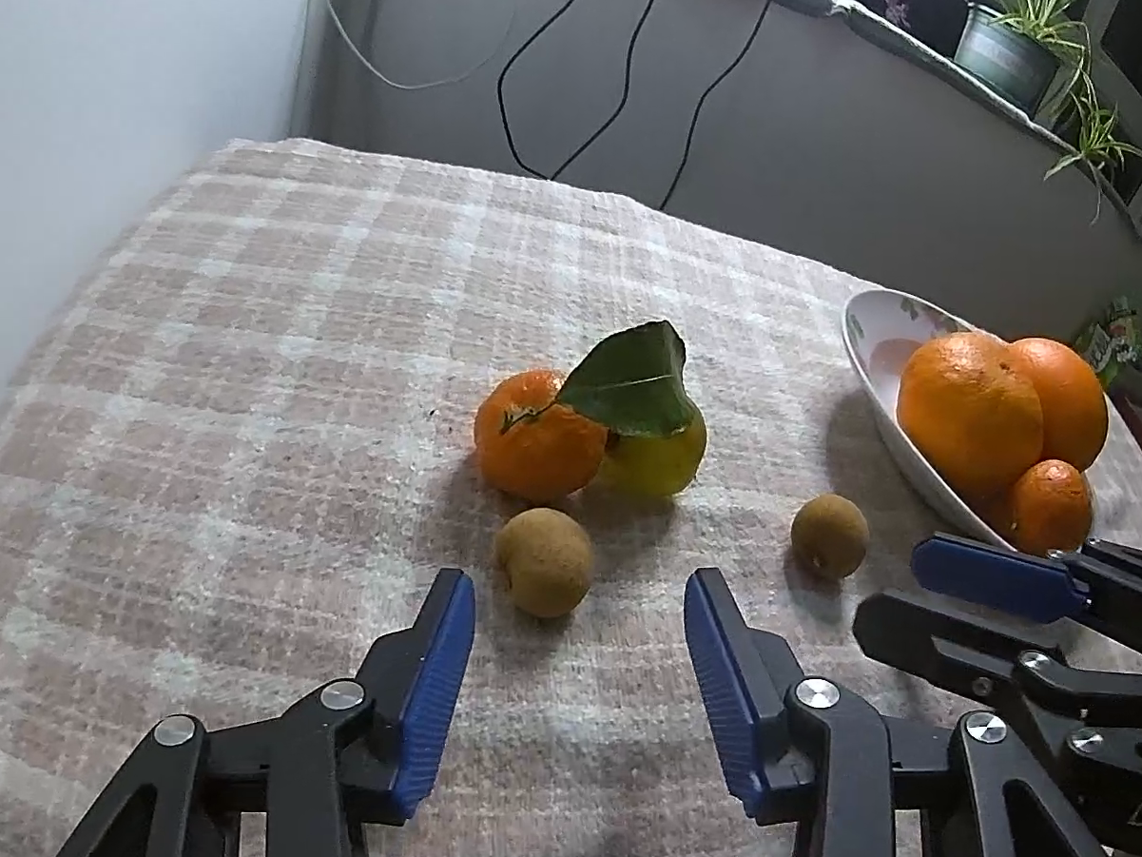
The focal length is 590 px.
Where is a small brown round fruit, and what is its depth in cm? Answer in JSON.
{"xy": [545, 562], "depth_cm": 13.6}
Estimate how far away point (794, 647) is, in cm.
15.6
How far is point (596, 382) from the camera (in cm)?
15.0
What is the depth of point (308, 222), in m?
0.230
